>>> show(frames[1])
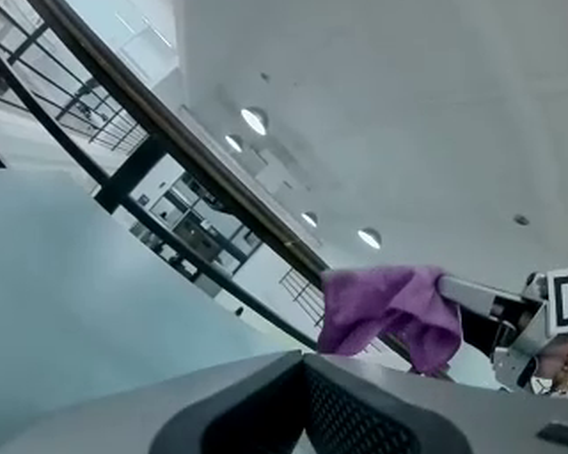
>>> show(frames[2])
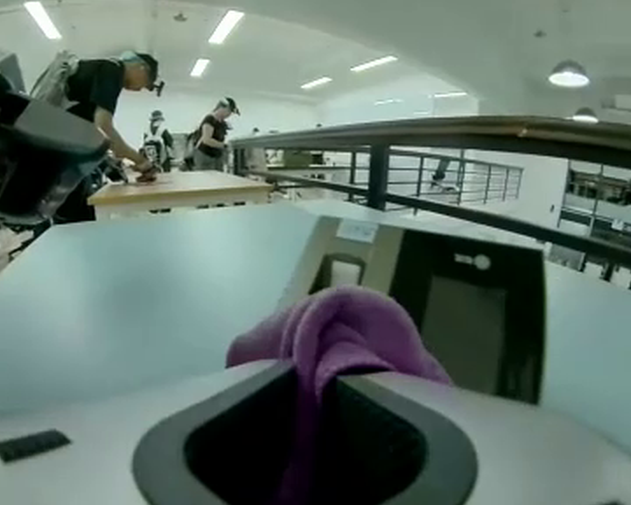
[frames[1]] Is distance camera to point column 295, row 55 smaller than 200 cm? nope
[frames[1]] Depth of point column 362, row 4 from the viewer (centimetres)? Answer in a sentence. It's 214 cm away.
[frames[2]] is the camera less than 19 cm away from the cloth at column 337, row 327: yep
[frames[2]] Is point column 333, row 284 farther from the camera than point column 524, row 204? nope
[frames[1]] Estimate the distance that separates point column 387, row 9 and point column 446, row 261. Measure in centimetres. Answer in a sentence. I'd say 387 cm.
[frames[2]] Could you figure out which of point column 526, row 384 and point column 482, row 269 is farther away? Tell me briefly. Looks like point column 482, row 269.
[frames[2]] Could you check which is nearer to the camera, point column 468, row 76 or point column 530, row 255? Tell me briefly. Closer: point column 530, row 255
